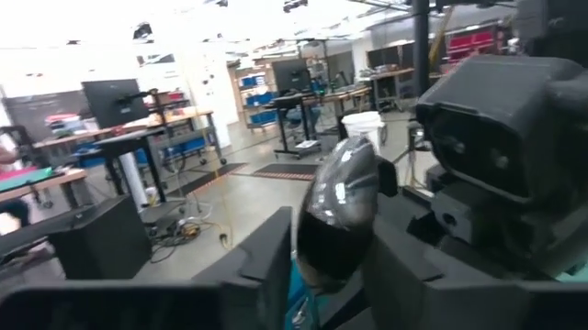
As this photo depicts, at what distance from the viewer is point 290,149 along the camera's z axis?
4.760m

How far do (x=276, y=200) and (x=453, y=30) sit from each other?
13.714ft

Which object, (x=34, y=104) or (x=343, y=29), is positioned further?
(x=343, y=29)

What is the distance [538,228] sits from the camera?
116mm

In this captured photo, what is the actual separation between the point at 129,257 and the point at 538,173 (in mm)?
2614

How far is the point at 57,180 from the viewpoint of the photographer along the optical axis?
7.053 feet

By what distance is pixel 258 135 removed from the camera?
6432 millimetres

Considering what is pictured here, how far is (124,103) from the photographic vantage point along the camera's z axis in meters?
2.872

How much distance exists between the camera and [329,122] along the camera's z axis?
5221 mm

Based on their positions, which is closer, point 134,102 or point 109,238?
point 109,238

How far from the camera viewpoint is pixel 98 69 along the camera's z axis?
4.587m

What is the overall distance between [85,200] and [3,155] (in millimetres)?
749

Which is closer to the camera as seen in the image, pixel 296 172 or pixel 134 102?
pixel 134 102

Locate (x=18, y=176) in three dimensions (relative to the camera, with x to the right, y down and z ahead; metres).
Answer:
(-2.093, 0.066, 2.218)

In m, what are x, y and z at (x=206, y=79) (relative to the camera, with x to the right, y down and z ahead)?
(-1.757, -1.725, 5.773)

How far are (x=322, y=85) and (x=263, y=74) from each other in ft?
4.815

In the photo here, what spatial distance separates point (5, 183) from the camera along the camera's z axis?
209.5 cm
